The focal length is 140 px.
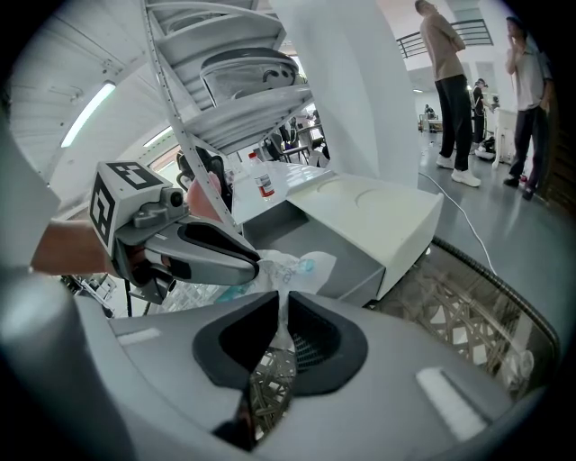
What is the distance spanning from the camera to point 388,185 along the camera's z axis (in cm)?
18.5

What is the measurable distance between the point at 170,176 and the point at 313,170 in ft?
16.901

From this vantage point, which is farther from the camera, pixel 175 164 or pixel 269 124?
pixel 175 164

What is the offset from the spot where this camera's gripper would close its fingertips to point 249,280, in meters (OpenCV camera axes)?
(-0.027, -0.004, 0.012)

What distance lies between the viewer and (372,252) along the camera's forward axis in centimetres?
11.5

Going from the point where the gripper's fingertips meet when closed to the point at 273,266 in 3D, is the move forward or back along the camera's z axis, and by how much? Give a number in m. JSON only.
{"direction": "forward", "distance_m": 0.021}

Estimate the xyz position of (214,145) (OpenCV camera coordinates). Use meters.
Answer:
(-0.506, -0.578, 0.820)

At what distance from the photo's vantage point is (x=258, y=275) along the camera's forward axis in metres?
0.125

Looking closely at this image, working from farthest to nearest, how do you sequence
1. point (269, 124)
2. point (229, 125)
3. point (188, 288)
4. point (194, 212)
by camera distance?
1. point (269, 124)
2. point (194, 212)
3. point (229, 125)
4. point (188, 288)

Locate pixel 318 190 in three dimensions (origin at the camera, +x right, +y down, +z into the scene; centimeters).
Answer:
(6.5, -7.4, 26.9)

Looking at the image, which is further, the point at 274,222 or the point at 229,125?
the point at 229,125

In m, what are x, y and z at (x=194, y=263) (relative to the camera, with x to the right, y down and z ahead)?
(-0.075, 0.030, 0.098)

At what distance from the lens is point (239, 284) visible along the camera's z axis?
0.113 meters

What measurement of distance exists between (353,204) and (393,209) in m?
0.057

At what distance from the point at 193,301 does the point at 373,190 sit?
406 mm

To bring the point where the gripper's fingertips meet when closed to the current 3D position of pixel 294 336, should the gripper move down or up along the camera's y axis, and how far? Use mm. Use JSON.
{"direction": "down", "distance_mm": 37}

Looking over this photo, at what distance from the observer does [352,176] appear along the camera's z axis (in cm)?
26.5

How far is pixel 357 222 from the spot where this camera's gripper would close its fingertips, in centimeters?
11.8

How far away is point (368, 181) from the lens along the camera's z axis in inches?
8.69

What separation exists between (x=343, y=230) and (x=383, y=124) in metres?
0.305

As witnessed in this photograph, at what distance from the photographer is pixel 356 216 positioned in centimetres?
16.2

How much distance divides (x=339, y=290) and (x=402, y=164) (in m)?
0.406

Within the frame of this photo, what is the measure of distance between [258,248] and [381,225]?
23.0cm

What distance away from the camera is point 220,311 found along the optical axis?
66 millimetres

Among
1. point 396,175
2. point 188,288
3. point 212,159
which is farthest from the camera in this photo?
point 212,159

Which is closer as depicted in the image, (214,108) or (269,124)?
(214,108)

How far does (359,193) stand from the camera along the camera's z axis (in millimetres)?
203
